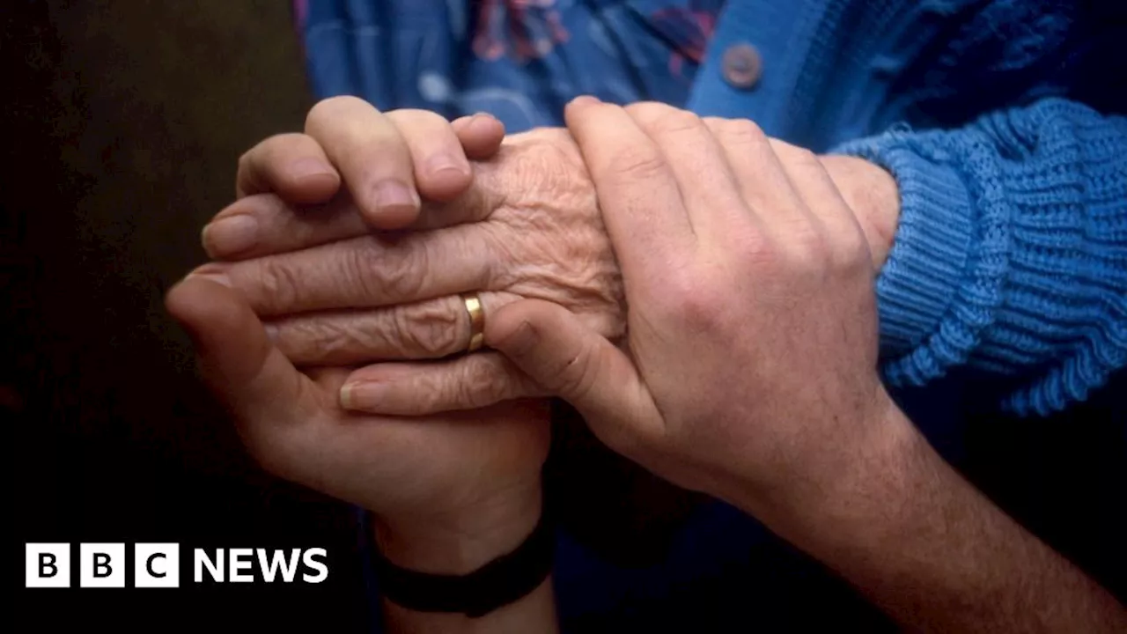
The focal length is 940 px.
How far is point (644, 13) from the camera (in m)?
0.370
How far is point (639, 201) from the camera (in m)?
0.266
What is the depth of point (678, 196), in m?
0.266
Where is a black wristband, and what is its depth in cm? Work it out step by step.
Location: (471, 585)
Endpoints: (383, 596), (550, 564)
Apparent span = sqrt((550 - 383)**2 + (596 - 564)**2) = 170 px
Real span ~ 5.8 cm
Distance from the camera = focal length * real span / apparent span = 940 * 5.8 / 170 = 32.1 cm
